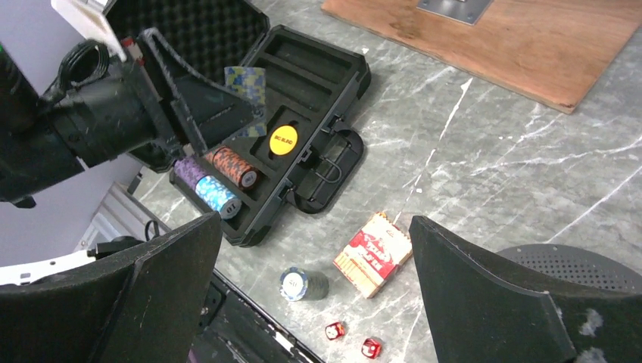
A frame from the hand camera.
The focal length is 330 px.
Q: Which is the more faraway one, the spot at (x=406, y=232) or the spot at (x=119, y=79)?
A: the spot at (x=406, y=232)
Q: Is the spot at (x=353, y=203) less than 0.3 meters away from where the picture was taken? Answer yes or no.
A: no
Q: Along the viewing direction, how far away is the spot at (x=538, y=186)?
A: 0.384 meters
